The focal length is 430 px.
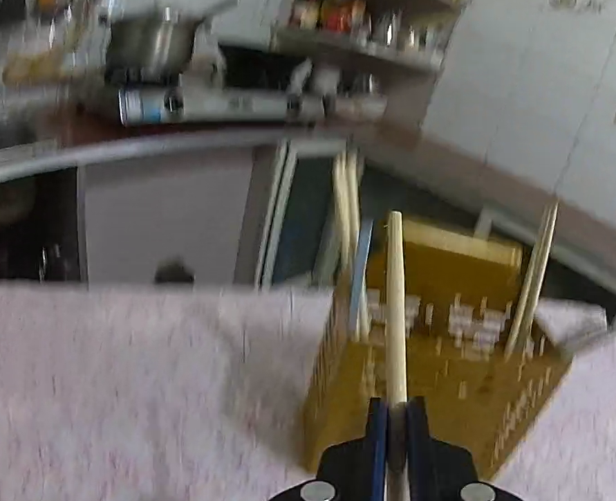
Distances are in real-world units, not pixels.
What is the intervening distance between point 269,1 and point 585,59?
4.233 feet

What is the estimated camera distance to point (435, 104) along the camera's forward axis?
179.9 centimetres

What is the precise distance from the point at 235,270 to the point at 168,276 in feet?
0.941

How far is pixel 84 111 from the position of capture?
104.0cm

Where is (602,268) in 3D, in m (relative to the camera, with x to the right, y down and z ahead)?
(0.780, 0.029, 0.947)

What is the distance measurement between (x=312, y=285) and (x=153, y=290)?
1.292 m

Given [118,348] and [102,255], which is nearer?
[118,348]

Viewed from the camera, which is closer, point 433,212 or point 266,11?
point 433,212

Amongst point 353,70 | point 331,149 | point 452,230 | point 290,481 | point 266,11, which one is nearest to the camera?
point 290,481

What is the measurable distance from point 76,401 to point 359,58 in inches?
76.32

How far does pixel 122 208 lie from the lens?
3.192 feet

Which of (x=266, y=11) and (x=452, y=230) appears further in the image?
(x=266, y=11)

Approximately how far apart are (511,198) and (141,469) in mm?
1240

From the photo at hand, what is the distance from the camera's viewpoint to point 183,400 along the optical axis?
12.15 inches

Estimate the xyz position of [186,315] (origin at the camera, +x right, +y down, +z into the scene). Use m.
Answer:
(-0.119, 0.059, 0.401)

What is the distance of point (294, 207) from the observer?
4.651ft

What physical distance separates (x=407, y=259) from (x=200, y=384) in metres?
0.190

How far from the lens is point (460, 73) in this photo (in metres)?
1.687

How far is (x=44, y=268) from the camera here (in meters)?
1.081

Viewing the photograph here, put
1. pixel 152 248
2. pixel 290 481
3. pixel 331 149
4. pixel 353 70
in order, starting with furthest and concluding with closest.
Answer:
1. pixel 353 70
2. pixel 331 149
3. pixel 152 248
4. pixel 290 481

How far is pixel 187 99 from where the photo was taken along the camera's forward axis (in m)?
0.988

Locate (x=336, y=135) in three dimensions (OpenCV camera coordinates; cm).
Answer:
(8.4, -38.0, 138.4)

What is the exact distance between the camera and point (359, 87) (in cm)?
185.9
